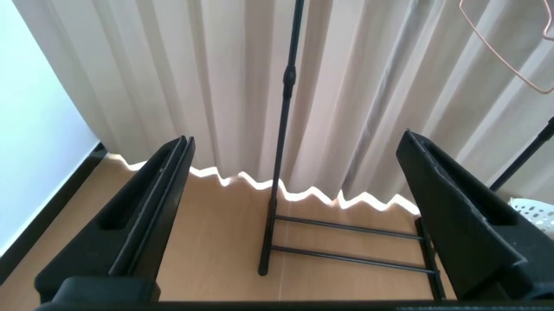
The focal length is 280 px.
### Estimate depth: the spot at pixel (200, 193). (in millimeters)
About 1492 millimeters.

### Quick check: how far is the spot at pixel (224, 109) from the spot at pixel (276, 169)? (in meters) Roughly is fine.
Roughly 0.37 meters in a straight line.

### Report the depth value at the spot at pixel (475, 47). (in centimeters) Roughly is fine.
That's 88 centimeters.

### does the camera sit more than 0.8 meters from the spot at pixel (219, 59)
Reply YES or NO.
YES

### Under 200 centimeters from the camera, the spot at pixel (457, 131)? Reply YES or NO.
YES

